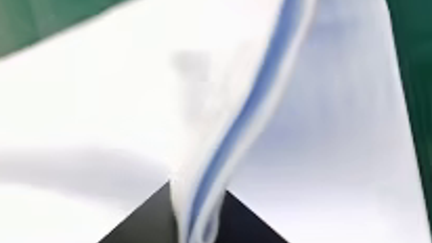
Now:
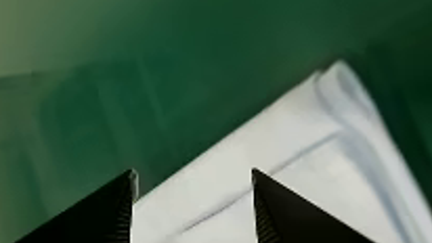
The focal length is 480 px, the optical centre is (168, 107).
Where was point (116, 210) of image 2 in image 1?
on the gripper
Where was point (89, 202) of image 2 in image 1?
on the gripper
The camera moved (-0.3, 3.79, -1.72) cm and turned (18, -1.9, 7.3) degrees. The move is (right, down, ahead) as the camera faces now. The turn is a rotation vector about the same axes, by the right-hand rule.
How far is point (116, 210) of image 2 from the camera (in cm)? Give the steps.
Match in image 1: it moves with the camera, so can't triangulate
Depth ~ 16.7 cm
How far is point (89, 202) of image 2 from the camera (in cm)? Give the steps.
Match in image 1: it moves with the camera, so can't triangulate
Depth ~ 16.5 cm
